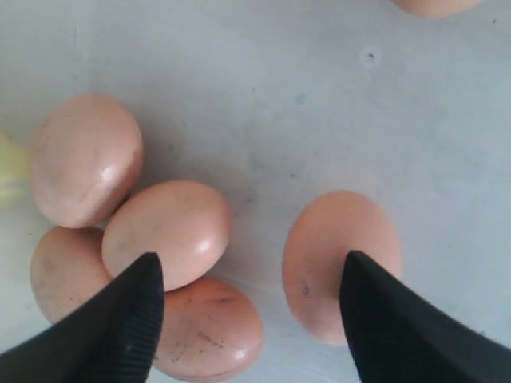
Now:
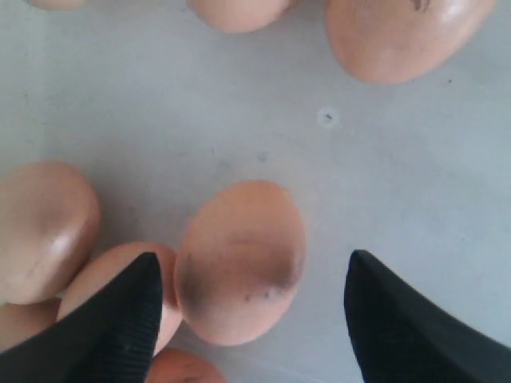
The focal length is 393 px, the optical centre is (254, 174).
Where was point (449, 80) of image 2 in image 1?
[495, 20]
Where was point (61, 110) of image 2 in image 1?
[107, 48]
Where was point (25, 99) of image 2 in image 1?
[72, 36]
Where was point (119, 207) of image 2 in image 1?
[160, 145]
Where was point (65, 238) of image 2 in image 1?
[115, 167]
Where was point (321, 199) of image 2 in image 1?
[357, 139]
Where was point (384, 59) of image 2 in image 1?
out of view
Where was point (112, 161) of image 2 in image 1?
[155, 100]
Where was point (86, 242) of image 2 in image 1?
[133, 172]
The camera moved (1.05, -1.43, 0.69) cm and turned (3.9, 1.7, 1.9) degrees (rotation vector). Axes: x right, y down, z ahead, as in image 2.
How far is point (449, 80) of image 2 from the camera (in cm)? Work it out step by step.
Same point in image 1: (495, 20)
Lens distortion: small
Corrected for the turn = (495, 20) rotated by (-3.9, -1.7, -1.9) degrees = (469, 45)
Parallax in y = 45 − 80 = -35 px
Pixels from centre = 45 − 174 = -129 px
Depth = (focal length × move down − pixels from centre × move ahead) / parallax = (393 × (-1.43) − (-129) × 0.69) / (-35) = (-561.99 − (-89.01)) / (-35) = -472.98 / (-35) = 13.5 cm
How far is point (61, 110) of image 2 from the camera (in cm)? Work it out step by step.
Same point in image 1: (107, 48)
Lens distortion: small
Corrected for the turn = (107, 48) rotated by (-3.9, -1.7, -1.9) degrees = (93, 81)
Parallax in x = 93 − 61 = 32 px
Pixels from centre = 93 − 254 = -161 px
Depth = (focal length × move right − pixels from centre × move ahead) / parallax = (393 × 1.05 − (-161) × 0.69) / 32 = (412.65 − (-111.09)) / 32 = 523.74 / 32 = 16.4 cm
